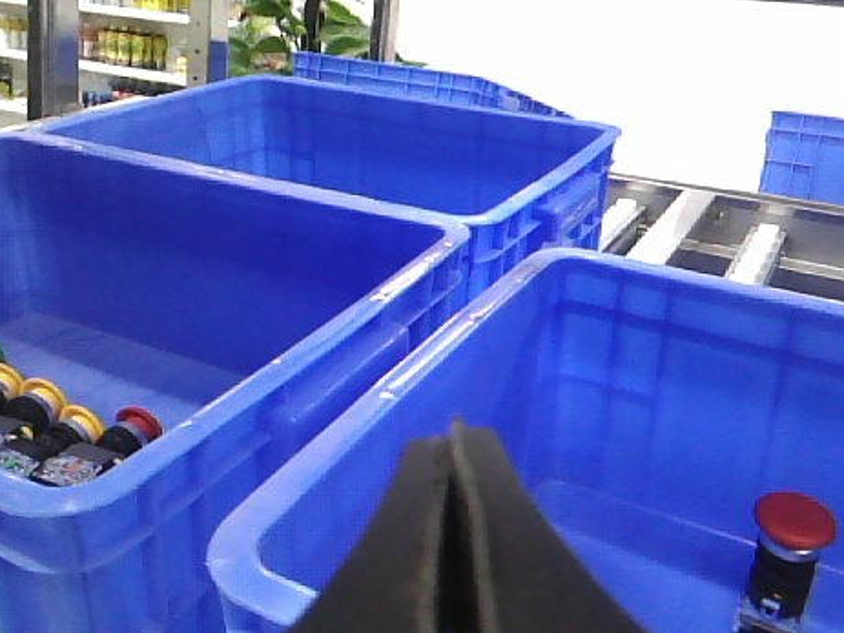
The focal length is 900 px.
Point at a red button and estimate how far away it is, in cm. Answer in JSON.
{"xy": [797, 522], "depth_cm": 44.3}
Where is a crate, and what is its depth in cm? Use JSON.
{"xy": [234, 305], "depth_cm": 66.7}
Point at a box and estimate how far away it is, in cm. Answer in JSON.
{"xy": [290, 139], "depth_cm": 99.7}
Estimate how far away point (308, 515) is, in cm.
32.2
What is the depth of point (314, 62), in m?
1.818
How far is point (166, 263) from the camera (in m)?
0.683
